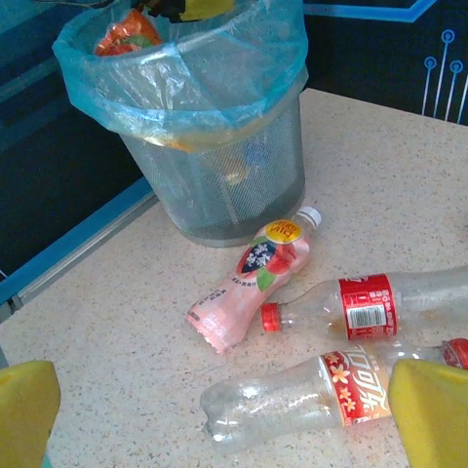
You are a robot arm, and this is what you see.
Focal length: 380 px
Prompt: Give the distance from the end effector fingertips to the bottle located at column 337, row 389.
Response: The fingertips are 0.261 m from the bottle located at column 337, row 389.

